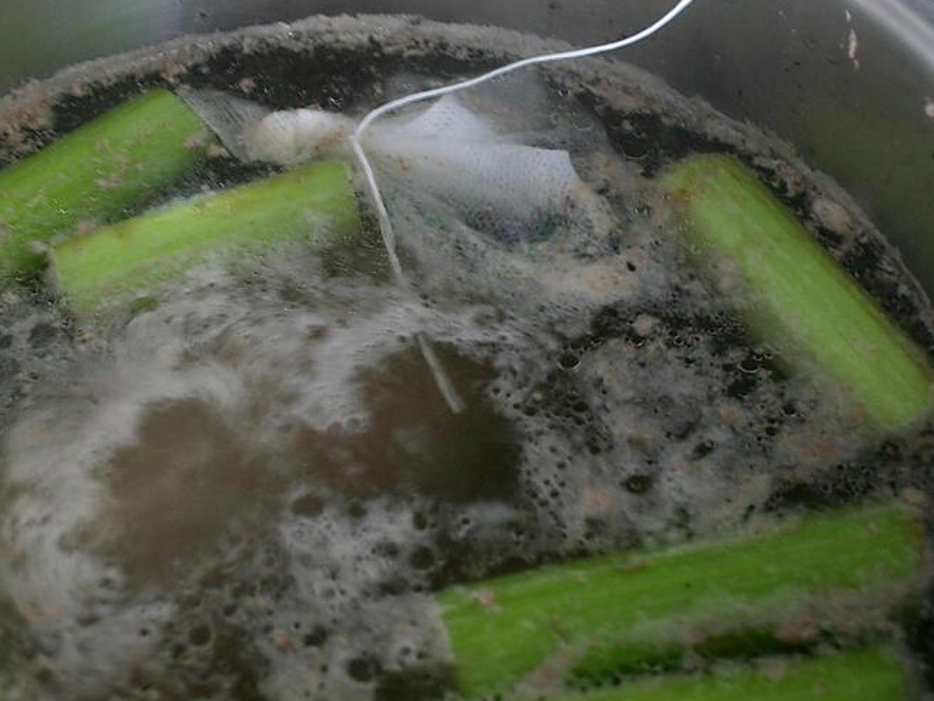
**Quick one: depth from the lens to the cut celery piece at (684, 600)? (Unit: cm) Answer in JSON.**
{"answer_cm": 38.5}

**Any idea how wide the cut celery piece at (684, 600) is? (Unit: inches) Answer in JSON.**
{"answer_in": 0.7}

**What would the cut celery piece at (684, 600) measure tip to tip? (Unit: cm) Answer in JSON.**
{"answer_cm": 8.8}

